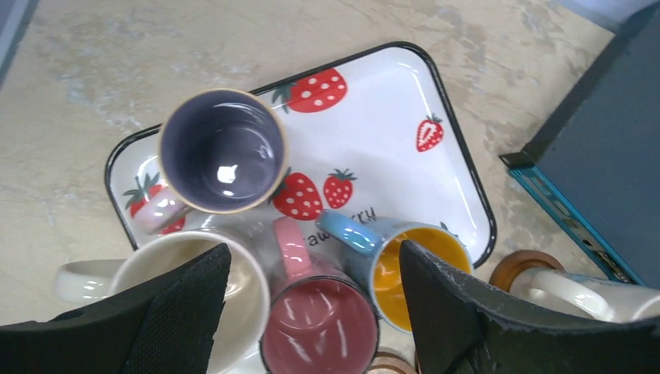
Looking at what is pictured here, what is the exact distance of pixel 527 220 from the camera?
1.336 feet

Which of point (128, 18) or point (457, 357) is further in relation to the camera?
point (128, 18)

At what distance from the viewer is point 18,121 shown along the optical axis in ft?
1.001

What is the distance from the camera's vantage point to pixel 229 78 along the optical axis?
1.119ft

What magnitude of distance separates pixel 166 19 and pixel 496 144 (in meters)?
0.387

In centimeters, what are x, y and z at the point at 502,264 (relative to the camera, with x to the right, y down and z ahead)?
(20.0, 8.9, 39.7)

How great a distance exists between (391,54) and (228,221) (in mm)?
250

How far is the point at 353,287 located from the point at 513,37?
36.9 centimetres

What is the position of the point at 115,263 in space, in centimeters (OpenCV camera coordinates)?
(-15.3, 5.1, 23.1)

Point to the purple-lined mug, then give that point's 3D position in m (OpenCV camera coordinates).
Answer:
(222, 152), at (-0.108, -0.036, 0.321)

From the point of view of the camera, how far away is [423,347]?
0.111m

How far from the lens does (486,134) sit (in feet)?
1.305

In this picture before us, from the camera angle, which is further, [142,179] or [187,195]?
[142,179]

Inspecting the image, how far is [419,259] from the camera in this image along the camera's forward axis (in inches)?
4.59

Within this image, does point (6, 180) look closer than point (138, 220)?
No

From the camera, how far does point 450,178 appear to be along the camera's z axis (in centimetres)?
38.2

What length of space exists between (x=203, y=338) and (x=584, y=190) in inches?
16.47

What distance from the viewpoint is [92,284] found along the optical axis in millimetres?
200
